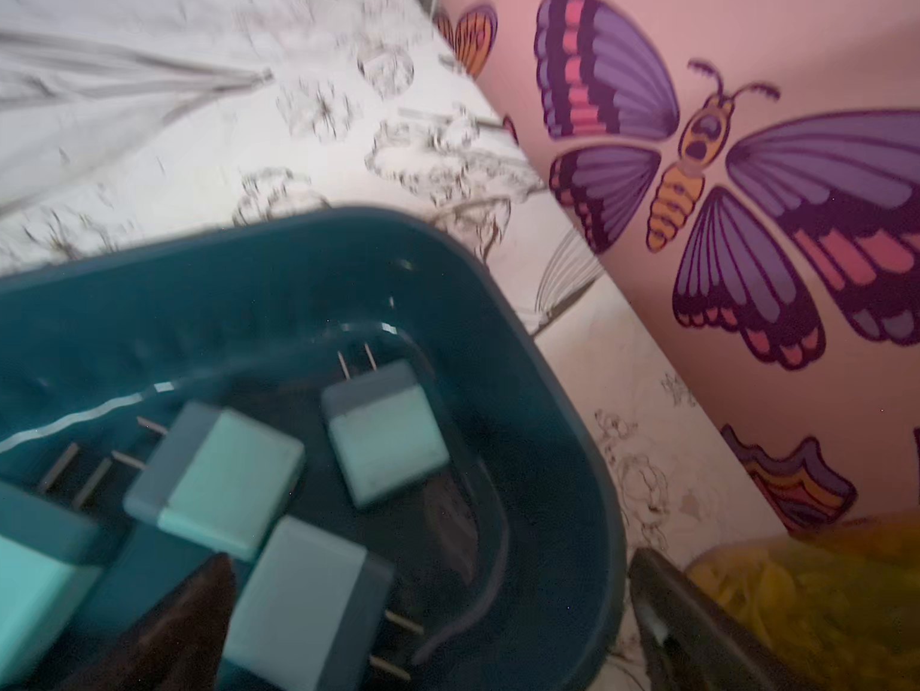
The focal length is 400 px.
Estimate the straight-line distance from the gripper tips to the dark teal box located at (552, 429).

72 millimetres

Exercise: find the lateral displacement from the fingertips to the teal-blue plugs located at (215, 473).

left: 80 millimetres

How far does the TCP still need to travel forward to reach the level of the teal-blue plugs located at (215, 473)?

48 millimetres

